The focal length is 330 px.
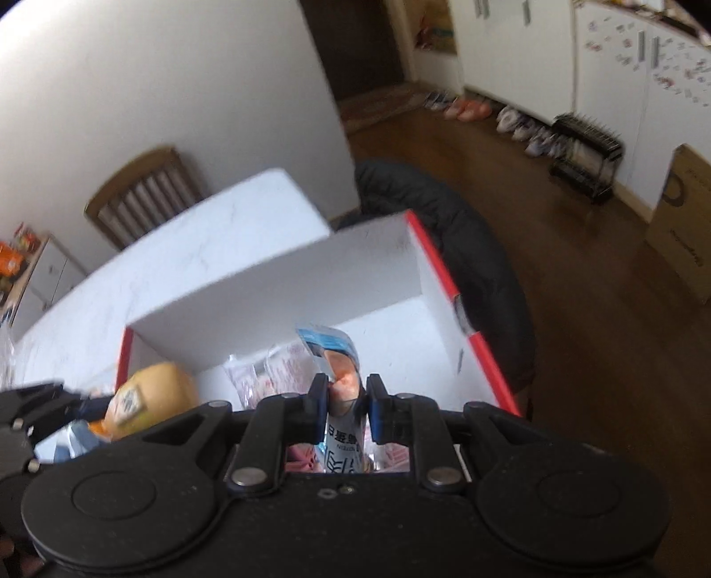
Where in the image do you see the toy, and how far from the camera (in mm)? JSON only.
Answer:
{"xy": [151, 396], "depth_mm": 170}

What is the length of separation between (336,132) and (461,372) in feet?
4.05

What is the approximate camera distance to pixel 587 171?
1290 millimetres

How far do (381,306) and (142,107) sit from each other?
113.1 centimetres

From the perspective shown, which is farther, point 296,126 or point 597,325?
point 296,126

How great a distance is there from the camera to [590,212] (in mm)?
1231

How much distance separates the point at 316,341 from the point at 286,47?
3.926 ft

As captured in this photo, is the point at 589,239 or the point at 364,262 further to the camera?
the point at 589,239

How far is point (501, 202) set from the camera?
141.1cm

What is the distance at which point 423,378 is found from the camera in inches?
10.92

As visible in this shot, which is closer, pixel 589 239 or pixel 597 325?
pixel 597 325

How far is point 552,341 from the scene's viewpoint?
38.07 inches

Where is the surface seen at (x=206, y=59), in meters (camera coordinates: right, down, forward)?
(-0.482, -0.822, 0.812)

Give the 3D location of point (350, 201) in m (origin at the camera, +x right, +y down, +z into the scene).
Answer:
(0.004, -0.473, 1.479)

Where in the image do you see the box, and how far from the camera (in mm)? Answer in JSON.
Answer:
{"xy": [382, 258], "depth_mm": 276}

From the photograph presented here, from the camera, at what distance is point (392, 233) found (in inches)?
10.14

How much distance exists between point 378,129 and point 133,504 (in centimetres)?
247.7

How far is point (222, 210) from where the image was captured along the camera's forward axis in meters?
0.54

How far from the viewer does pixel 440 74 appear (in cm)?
211.8
